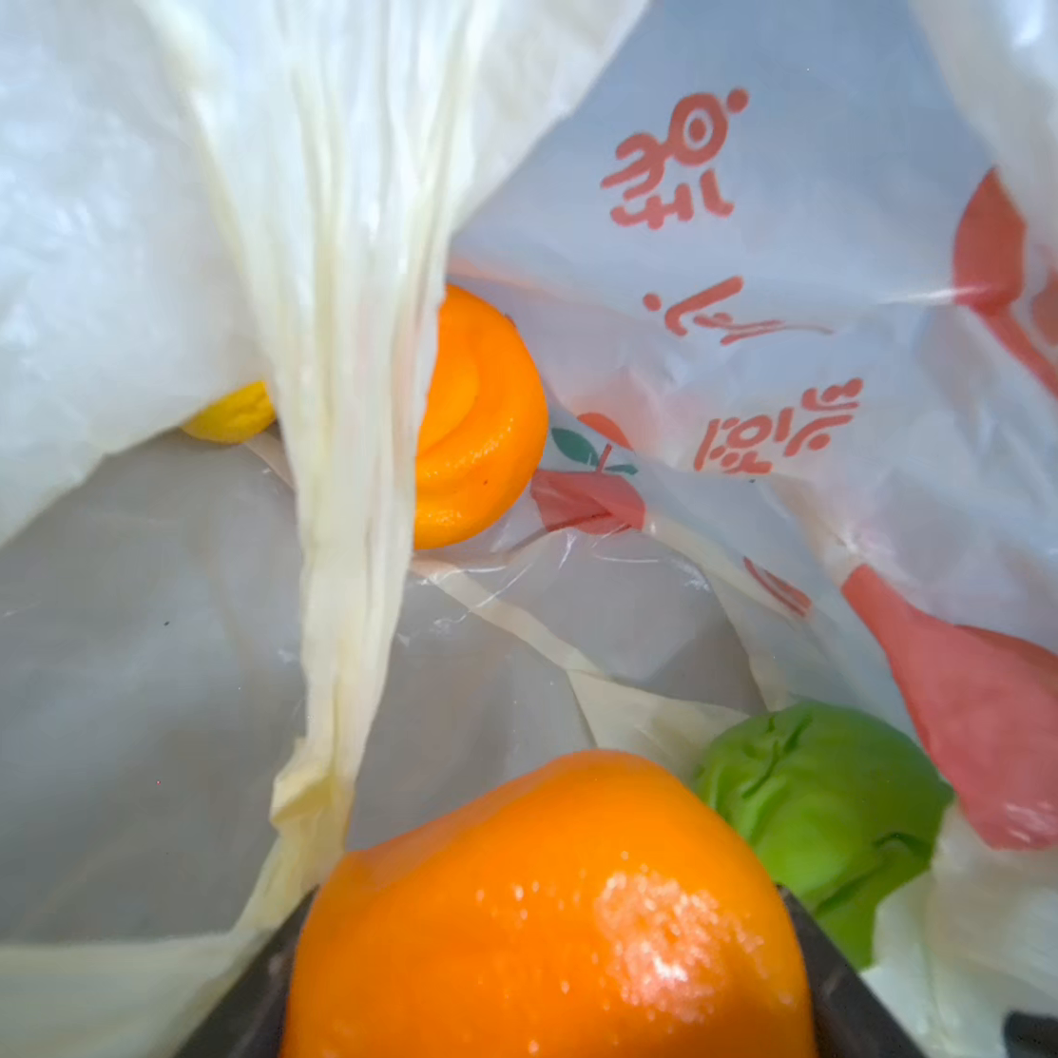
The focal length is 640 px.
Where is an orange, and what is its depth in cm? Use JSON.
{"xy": [550, 980], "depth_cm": 7.1}
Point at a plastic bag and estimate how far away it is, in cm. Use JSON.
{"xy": [779, 322], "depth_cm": 13.1}
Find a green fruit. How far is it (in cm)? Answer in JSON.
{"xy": [817, 781], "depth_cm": 14.6}
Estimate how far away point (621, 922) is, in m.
0.07
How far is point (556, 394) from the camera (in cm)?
20.1
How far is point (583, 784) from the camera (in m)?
0.09
